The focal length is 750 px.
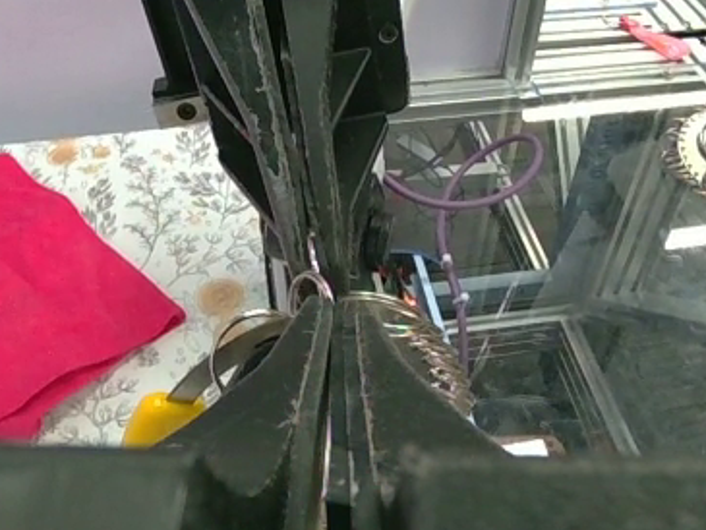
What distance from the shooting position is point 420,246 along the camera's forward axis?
0.67m

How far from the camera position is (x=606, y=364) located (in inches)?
23.03

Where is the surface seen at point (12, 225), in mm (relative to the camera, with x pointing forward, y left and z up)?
(647, 295, 35)

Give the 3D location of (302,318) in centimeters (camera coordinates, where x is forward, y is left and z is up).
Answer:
(13.0, 0.9, -0.9)

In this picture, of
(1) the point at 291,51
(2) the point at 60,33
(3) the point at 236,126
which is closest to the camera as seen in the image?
(1) the point at 291,51

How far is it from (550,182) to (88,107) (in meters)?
0.49

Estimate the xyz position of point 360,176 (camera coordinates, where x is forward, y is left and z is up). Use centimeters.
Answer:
(20.4, -0.2, 2.4)

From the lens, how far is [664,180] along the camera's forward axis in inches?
28.72

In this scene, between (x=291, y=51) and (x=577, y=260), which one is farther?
(x=577, y=260)

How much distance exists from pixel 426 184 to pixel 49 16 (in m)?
0.41

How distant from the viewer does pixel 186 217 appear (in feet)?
2.25

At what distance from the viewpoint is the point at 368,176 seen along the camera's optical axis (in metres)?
0.21

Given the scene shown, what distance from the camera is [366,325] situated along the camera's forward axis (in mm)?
125

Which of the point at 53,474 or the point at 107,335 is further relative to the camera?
the point at 107,335

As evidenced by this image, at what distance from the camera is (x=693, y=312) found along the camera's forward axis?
621mm

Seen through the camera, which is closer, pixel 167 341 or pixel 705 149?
pixel 167 341

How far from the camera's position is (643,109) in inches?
31.91

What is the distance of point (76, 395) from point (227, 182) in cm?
25.1

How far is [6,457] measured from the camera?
0.03m

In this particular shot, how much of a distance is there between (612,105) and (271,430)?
2.663 ft

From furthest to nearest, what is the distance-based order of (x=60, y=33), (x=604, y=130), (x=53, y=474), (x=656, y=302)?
1. (x=604, y=130)
2. (x=60, y=33)
3. (x=656, y=302)
4. (x=53, y=474)

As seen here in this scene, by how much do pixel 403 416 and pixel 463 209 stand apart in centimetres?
62.2

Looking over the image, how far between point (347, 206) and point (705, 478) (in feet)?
0.53
